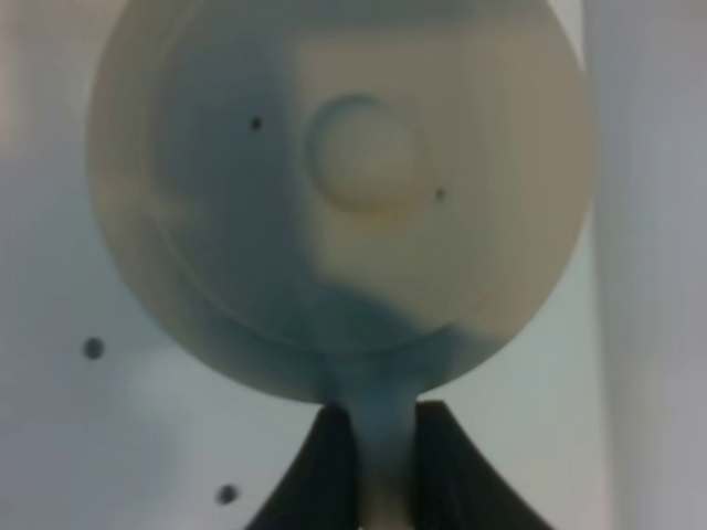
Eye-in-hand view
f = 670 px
the spot at pixel (656, 406) depth estimate - 49.1 cm.
the spot at pixel (625, 455) distance to camera - 51.4 cm.
direct distance the spot at pixel (358, 425)–the spot at pixel (18, 240) - 12.3 cm.
